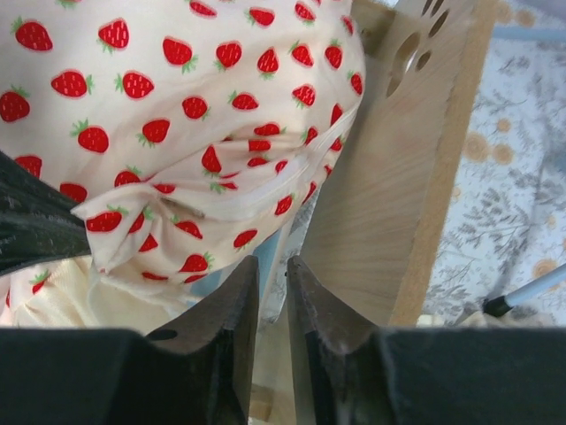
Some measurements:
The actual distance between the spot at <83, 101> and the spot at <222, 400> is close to 8.3 in.
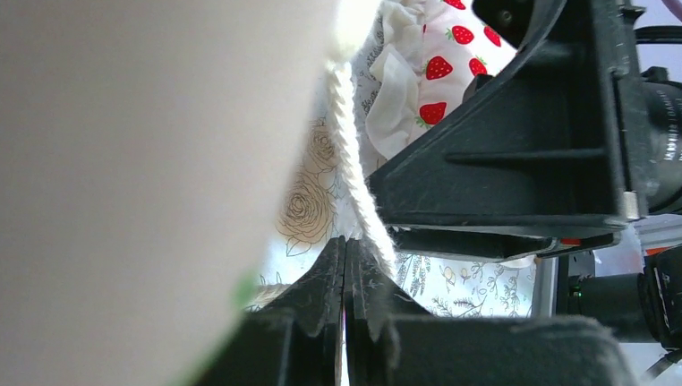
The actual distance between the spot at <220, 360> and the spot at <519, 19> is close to 8.6 in.
